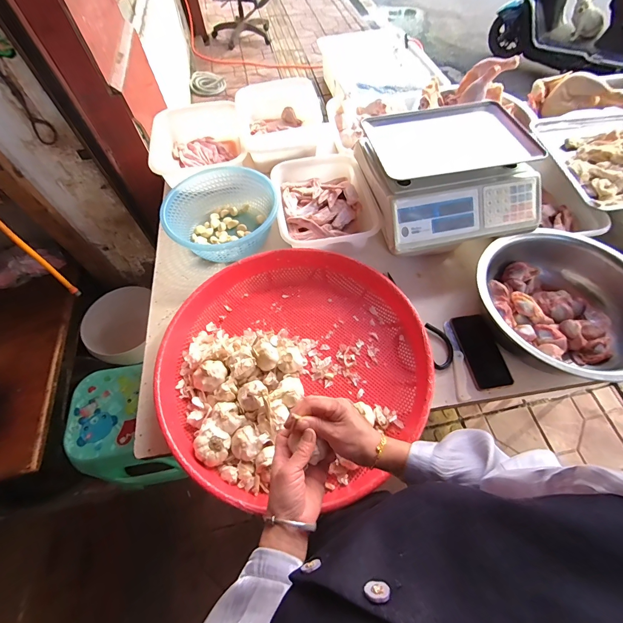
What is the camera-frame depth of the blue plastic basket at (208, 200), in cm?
80.5
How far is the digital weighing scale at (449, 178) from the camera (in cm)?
72.3
